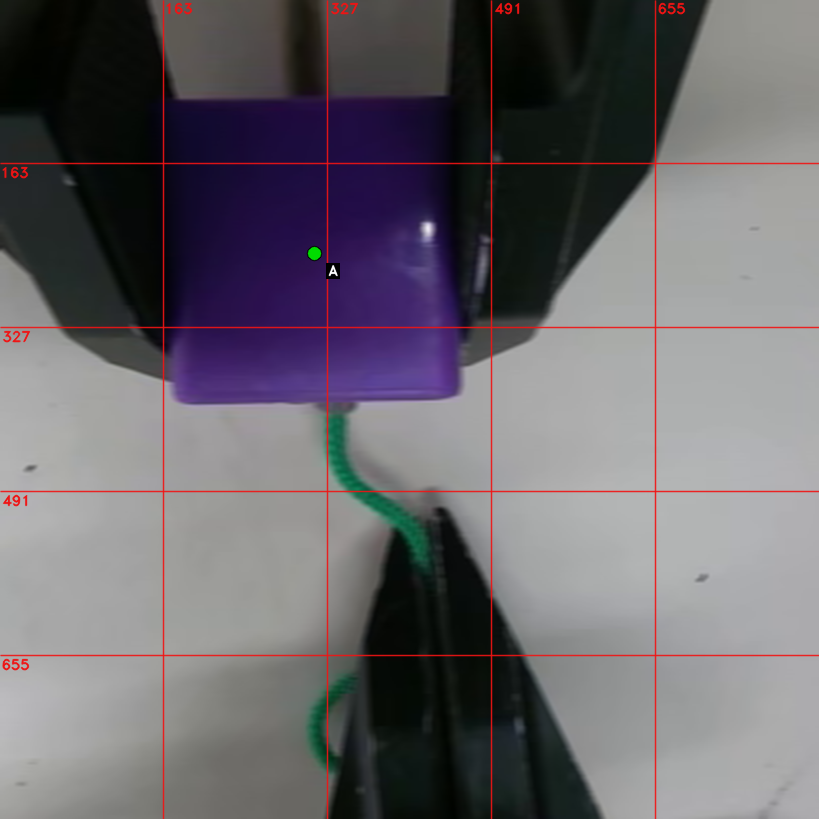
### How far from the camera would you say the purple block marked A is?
The depth of the purple block marked A is 3.0 inches.

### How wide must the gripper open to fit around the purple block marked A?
Side to side, the width of the purple block marked A is about 1.1 inches.

